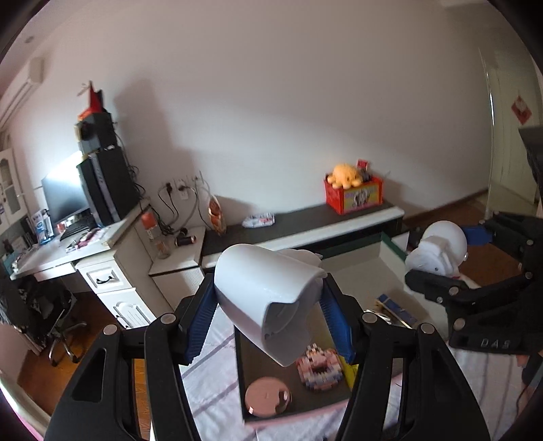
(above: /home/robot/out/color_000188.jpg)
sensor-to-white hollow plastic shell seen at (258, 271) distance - 83 millimetres
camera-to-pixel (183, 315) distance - 75 millimetres
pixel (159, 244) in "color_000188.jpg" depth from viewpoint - 999 millimetres
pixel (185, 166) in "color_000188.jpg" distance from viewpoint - 1124 millimetres
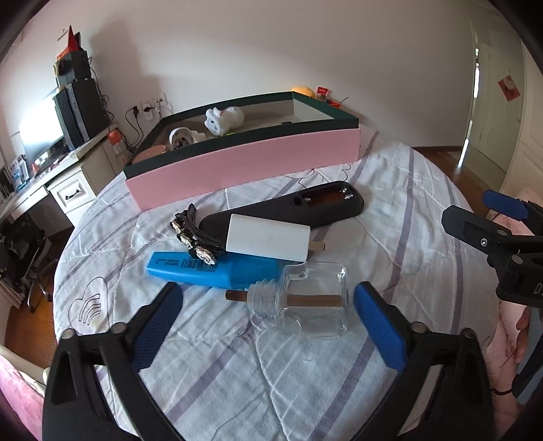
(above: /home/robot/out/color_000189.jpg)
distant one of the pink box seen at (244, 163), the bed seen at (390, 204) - the pink box
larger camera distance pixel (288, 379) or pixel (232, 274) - pixel (232, 274)
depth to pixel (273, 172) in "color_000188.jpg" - 1224 millimetres
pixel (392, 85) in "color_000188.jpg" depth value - 1055 millimetres
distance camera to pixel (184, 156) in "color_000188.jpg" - 1097 millimetres
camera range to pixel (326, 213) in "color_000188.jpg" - 1216 millimetres
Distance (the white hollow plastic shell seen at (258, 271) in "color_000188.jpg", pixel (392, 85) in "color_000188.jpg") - 1674 millimetres
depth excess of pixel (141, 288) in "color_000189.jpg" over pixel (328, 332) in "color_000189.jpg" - 33 millimetres
